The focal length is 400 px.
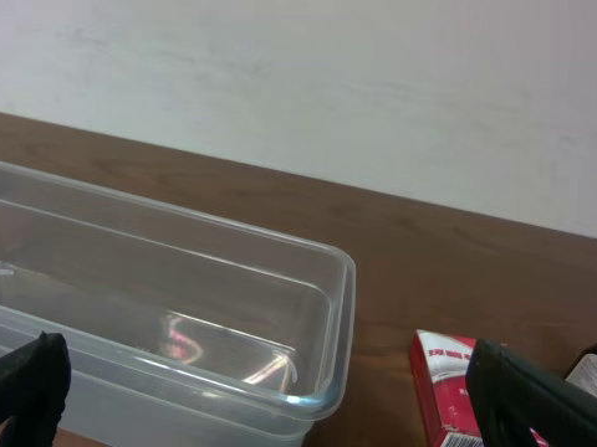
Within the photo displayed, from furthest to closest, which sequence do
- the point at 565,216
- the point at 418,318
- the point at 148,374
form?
1. the point at 565,216
2. the point at 418,318
3. the point at 148,374

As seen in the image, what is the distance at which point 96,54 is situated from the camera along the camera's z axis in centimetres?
55.9

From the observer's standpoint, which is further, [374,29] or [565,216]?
[565,216]

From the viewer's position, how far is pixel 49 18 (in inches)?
21.35

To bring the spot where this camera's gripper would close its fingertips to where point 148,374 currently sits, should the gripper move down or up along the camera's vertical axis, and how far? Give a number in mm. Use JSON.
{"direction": "down", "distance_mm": 38}

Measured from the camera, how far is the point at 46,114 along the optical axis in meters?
0.617

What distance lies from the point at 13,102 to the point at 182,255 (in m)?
0.517

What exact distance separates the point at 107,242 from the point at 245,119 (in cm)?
31.7

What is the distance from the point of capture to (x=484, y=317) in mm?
412

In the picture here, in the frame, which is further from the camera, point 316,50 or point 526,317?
point 316,50

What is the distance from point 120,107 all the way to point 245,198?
10.17 inches

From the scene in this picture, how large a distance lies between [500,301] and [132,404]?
1.242 feet

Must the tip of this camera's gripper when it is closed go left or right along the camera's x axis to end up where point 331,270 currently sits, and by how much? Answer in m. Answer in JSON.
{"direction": "right", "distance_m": 0.030}

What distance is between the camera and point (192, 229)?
0.311 meters

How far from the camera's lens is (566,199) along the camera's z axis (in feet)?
1.929

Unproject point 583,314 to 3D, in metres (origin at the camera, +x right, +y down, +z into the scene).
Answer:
(0.298, 0.096, 0.444)

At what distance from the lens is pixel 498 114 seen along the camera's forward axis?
0.544m

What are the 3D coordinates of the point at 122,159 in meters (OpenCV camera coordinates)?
(-0.254, -0.092, 0.562)

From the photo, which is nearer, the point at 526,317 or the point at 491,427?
the point at 491,427

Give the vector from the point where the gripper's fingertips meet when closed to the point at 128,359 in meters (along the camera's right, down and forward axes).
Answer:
(-0.073, 0.031, 0.092)

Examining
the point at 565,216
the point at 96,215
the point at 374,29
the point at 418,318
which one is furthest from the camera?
the point at 565,216

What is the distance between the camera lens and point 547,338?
15.82 inches

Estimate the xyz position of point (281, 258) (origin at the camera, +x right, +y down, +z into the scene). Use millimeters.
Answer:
(-14, 27, 310)

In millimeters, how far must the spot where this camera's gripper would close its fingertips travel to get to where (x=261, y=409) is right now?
100

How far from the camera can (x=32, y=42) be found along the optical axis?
0.562 meters

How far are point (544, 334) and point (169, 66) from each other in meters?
0.554

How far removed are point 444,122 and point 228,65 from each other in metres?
0.303
